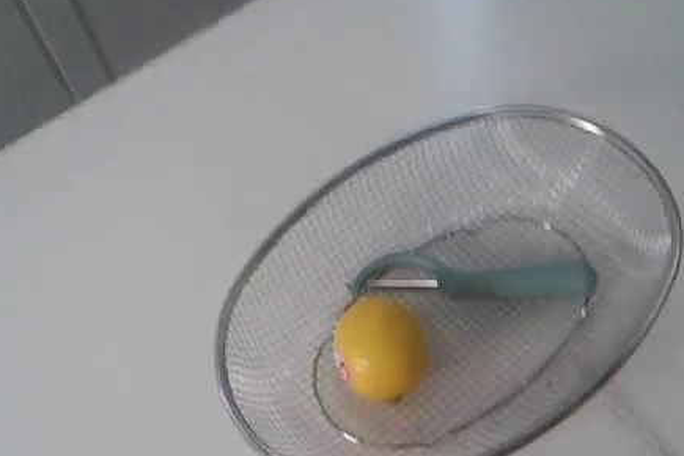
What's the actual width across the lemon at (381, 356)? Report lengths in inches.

about 2.2 in

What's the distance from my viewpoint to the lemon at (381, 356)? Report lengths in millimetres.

about 455 mm

